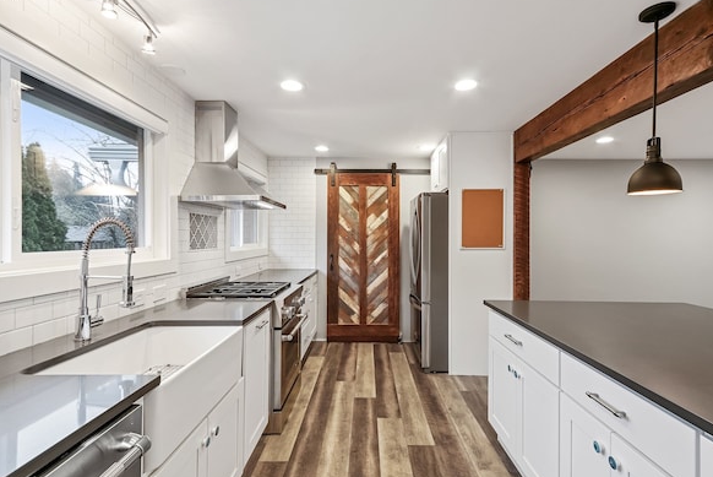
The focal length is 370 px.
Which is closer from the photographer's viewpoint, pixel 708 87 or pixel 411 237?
pixel 708 87

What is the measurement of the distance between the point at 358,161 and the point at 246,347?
343 cm

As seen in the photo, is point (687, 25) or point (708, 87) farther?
point (708, 87)

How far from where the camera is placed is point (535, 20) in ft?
5.90

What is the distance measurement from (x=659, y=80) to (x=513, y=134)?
6.19ft

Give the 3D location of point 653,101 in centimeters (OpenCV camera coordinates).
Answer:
(149, -69, 184)

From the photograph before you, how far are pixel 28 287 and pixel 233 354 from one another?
0.85 metres

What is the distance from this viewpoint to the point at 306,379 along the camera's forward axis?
3.60 m

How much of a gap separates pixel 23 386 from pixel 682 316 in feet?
9.41

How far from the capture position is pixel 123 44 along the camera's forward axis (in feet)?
6.87

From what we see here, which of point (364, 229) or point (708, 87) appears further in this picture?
point (364, 229)

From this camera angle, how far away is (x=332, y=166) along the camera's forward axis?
495 cm

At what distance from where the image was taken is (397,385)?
3.43m

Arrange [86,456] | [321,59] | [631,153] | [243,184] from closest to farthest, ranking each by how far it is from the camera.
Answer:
[86,456], [321,59], [243,184], [631,153]

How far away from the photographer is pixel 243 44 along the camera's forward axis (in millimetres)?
2101

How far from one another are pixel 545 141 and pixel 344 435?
108 inches

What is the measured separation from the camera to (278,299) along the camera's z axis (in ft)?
9.00

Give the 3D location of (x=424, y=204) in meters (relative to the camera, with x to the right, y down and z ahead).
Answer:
(0.70, -0.35, 3.82)

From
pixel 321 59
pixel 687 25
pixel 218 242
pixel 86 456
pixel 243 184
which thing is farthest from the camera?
pixel 218 242

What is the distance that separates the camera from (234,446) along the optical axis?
189 cm

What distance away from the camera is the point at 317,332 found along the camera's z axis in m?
4.99

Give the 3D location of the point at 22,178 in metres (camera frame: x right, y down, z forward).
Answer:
(-1.36, -0.24, 1.58)

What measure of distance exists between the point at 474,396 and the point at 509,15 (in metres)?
2.82
